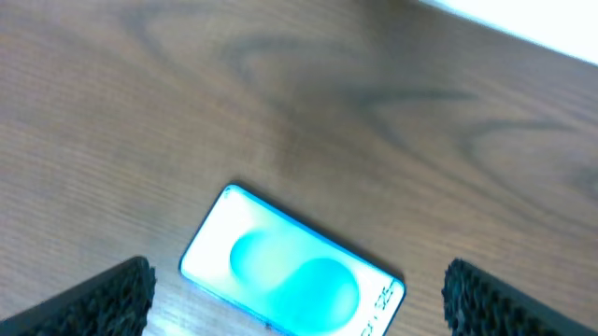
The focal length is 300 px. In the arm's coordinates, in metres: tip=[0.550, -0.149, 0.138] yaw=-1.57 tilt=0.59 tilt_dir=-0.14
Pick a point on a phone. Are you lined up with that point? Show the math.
Phone: at (258, 258)
Going straight down, the gripper lands at: (282, 236)
Gap right in the image: about -0.017 m
Gap up in the image: about -0.015 m
Image right, in the arm's axes = (cos(yaw), sin(yaw)) = (cos(-1.57), sin(-1.57)) = (0.001, -1.000)
Image up, in the arm's axes = (-sin(yaw), cos(yaw)) = (1.000, 0.001)
Move = gap right * image right + gap up * image up = -0.017 * (0.001, -1.000) + (-0.015) * (1.000, 0.001) = (-0.015, 0.017) m
New position = tip + move = (0.550, -0.149) + (-0.015, 0.017) = (0.535, -0.132) m
Distance to move = sqrt((-0.015)^2 + 0.017^2) = 0.023 m
Lined up (within 0.02 m)? 0.023 >= 0.02, so no
